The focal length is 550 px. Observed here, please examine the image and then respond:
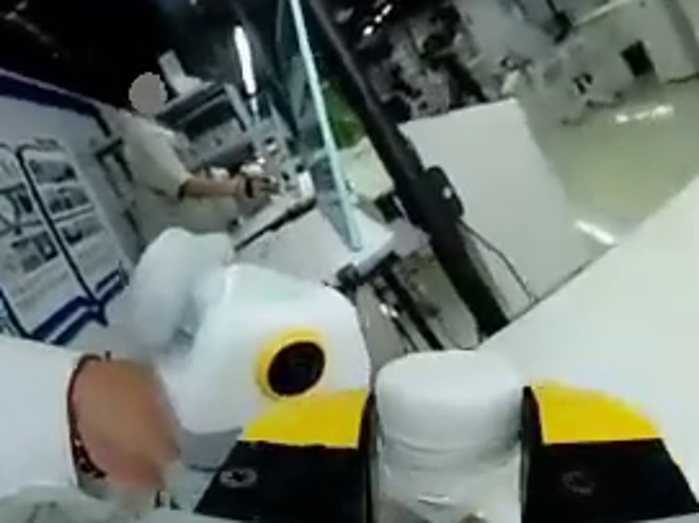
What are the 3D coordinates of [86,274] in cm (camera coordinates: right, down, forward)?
(-188.0, 17.5, 360.0)

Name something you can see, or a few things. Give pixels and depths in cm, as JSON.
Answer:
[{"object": "white cap", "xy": [447, 434], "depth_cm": 10.8}]

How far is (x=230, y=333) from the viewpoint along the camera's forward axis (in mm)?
170

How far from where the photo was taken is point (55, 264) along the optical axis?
3227mm

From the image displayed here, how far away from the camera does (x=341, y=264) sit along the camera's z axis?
0.431 m

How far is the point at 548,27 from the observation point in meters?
4.482

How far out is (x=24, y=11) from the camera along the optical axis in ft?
10.448

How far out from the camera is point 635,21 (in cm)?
350.9

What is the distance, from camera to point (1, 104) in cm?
317.9

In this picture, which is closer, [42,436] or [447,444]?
[447,444]

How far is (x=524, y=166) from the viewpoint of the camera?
6.235 feet

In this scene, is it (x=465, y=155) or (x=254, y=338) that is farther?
(x=465, y=155)

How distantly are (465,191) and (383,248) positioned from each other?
1.561m

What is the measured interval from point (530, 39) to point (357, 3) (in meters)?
1.801

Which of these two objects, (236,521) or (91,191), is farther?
(91,191)

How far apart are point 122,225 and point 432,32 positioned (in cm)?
338.9

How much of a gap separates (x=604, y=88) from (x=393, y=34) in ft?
6.830

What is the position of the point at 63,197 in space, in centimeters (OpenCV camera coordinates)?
(-217.1, -36.9, 370.8)
